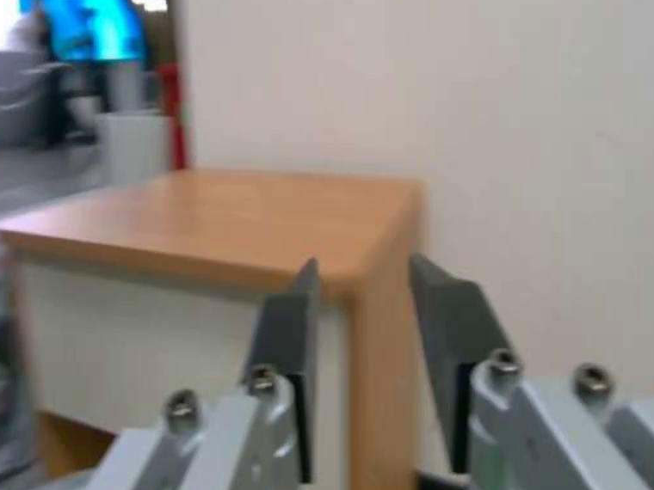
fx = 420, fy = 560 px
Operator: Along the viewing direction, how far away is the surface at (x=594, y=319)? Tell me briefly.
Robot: Its depth is about 0.580 meters.
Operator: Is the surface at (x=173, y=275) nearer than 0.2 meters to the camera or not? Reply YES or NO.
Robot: NO
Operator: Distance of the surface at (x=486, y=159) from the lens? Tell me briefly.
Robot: The surface at (x=486, y=159) sits about 0.588 meters away.
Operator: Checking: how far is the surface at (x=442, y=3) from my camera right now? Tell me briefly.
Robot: Around 0.569 meters.
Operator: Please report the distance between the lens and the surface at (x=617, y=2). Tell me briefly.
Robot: Roughly 0.501 meters.
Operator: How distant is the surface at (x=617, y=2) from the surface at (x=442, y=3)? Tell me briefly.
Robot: About 0.207 meters.
